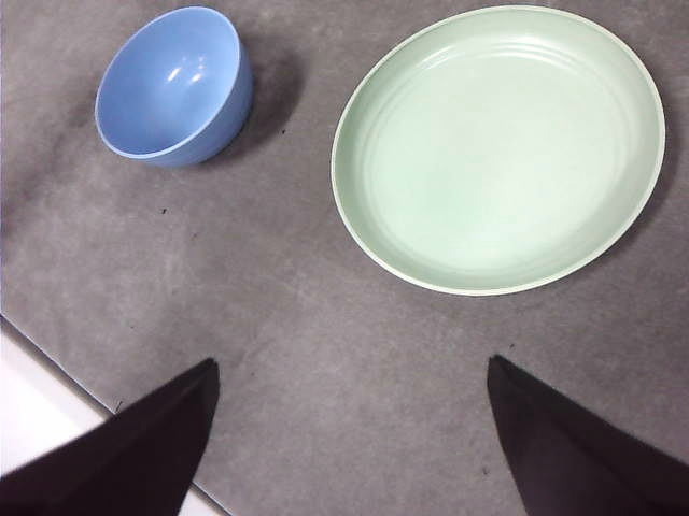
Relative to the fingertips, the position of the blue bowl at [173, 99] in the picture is higher.
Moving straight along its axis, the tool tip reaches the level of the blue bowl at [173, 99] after 35.1 cm.
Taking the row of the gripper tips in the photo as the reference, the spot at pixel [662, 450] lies below it.
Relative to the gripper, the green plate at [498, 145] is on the right.
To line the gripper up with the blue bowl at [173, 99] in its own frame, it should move 15.9 cm left and 4.6 cm up.
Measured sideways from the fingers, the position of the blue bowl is 15.9 cm left.
